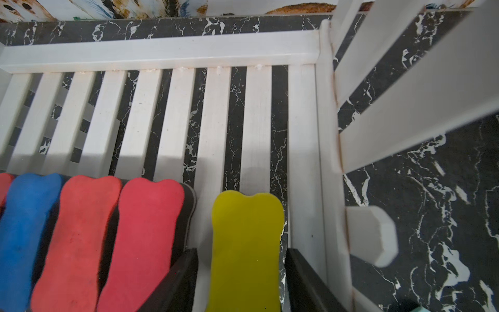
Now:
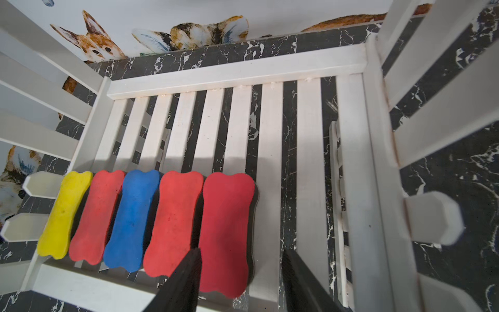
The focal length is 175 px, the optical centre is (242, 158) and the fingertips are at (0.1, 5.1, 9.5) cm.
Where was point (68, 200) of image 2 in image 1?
out of view
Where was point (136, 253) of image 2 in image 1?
[21, 290]
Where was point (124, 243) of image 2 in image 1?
[5, 276]
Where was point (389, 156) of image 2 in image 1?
[334, 160]
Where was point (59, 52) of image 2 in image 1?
out of view
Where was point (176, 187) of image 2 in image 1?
[83, 197]
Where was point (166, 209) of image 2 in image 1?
[67, 227]
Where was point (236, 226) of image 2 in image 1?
[159, 247]
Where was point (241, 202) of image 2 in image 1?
[167, 216]
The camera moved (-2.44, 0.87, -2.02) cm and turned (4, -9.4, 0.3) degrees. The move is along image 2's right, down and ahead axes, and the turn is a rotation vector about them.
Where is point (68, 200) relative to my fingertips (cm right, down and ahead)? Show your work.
Same point in image 1: out of view, so can't triangulate
Depth ~ 16.1 cm
Right of the camera ~ -16.0 cm
Down from the camera ~ 3.6 cm
From the fingertips = (right, down, depth) - fingertips = (-16.0, 3.6, 16.1) - (0.1, 5.1, 9.5) = (-16.1, -1.5, 6.6) cm
Would closing now pinch that exact spot? no
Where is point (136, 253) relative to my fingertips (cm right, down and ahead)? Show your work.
Same point in image 1: (21, 290)
Lens distortion: small
With the camera's turn undone = (21, 290) rotated by (-4, 9.4, -0.3) degrees = (75, 287)
Parallax in x = 75 - 136 = -61 px
Pixels from centre = 75 - 242 = -167 px
Depth = (focal length * move right - pixels from centre * move ahead) / parallax = (175 * (-2.44) - (-167) * (-2.02)) / (-61) = (-427 - 337.34) / (-61) = -764.34 / (-61) = 12.5 cm
Right of the camera ~ -7.6 cm
Down from the camera ~ 6.4 cm
From the fingertips = (right, down, depth) - fingertips = (-7.6, 6.4, 12.5) - (0.1, 5.1, 9.5) = (-7.7, 1.3, 3.0) cm
Would closing now pinch that exact spot? no
